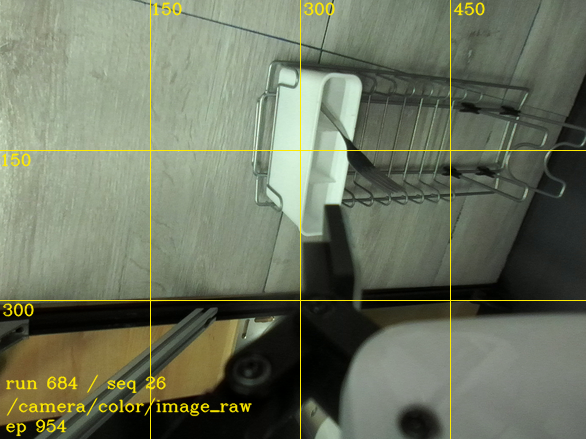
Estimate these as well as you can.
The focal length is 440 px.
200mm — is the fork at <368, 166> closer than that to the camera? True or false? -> False
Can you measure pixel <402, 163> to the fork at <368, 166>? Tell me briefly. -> About 201mm apart.
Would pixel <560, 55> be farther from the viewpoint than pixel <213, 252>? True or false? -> True
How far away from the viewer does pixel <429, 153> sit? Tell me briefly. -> The depth is 601mm.
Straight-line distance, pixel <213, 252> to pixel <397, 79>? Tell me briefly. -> Approximately 303mm.
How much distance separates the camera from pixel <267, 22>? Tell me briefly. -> 437mm from the camera.
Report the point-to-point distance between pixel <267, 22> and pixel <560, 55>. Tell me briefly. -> It comes to 460mm.
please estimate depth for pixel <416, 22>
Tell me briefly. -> 510mm from the camera.
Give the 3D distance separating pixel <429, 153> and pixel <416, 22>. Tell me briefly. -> Close to 172mm.
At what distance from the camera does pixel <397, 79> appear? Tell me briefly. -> Pixel <397, 79> sits about 529mm away.
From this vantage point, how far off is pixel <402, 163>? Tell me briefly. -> Close to 588mm.
